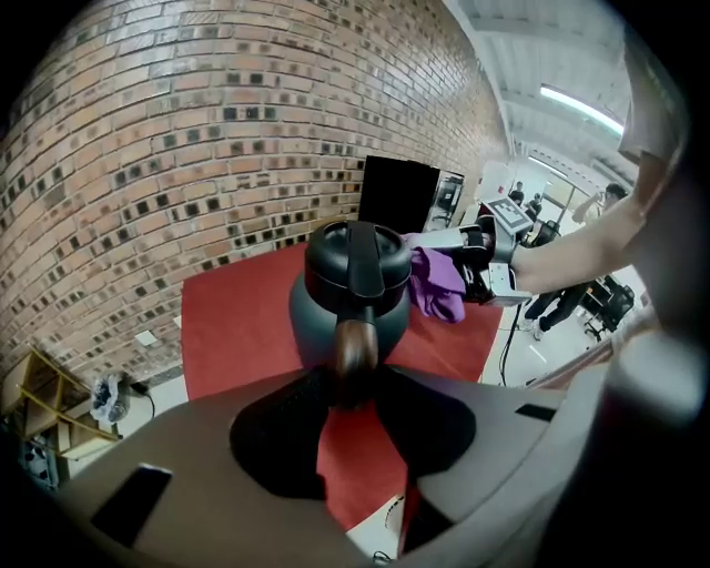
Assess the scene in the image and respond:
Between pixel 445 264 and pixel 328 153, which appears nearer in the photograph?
pixel 445 264

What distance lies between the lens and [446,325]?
349mm

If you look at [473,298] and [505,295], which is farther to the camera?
[473,298]

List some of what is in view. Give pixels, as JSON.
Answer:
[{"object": "dark kettle", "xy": [323, 306]}]

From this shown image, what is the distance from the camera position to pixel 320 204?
30.54 inches

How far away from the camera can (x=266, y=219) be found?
2.120 feet

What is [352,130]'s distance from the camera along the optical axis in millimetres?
628

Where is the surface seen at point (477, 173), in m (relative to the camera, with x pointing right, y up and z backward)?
(1.997, 1.621, -1.973)

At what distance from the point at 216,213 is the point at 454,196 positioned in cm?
107.3

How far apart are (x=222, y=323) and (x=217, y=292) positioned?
101mm

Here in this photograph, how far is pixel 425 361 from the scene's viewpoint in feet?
0.92

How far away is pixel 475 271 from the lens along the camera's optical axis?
19.8 centimetres

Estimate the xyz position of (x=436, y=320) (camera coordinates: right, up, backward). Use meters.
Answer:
(0.204, -0.100, -0.359)

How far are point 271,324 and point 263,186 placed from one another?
1.788 feet

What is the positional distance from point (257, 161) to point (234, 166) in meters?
0.09

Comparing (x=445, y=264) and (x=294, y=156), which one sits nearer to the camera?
(x=445, y=264)

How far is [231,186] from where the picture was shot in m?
0.48

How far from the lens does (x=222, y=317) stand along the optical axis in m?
0.29
